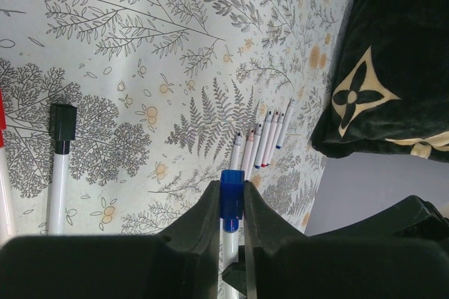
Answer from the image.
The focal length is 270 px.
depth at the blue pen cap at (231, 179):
5 inches
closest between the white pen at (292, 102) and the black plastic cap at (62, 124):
the black plastic cap
